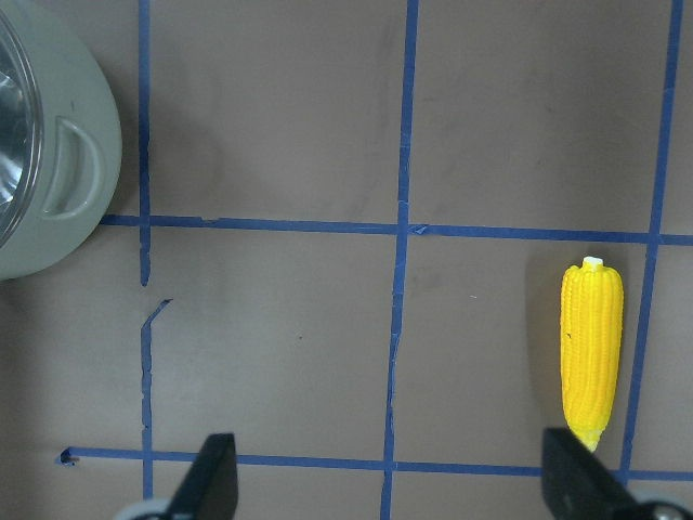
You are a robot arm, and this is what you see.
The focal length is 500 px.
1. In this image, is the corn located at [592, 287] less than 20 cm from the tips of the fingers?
no
